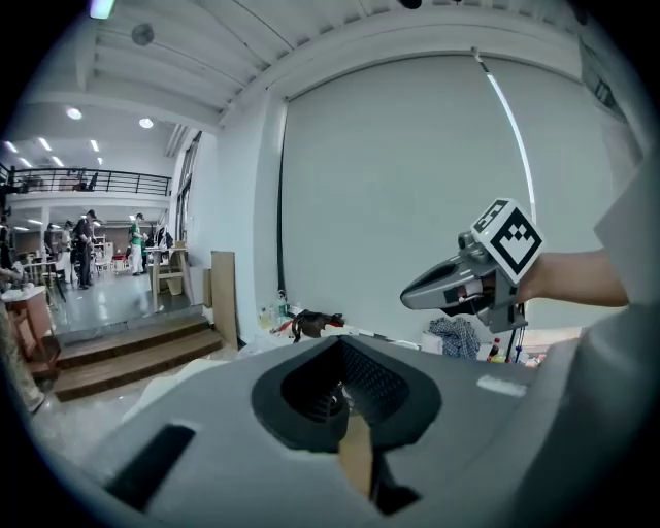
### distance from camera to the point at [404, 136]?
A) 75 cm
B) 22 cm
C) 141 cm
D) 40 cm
A) 75 cm

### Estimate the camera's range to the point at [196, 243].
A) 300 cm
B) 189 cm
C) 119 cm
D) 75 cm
B) 189 cm

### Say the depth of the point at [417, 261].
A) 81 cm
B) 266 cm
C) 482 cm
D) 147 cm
A) 81 cm

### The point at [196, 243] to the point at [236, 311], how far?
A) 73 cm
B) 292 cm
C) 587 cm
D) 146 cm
D) 146 cm

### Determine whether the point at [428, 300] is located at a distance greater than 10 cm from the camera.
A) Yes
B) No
A) Yes

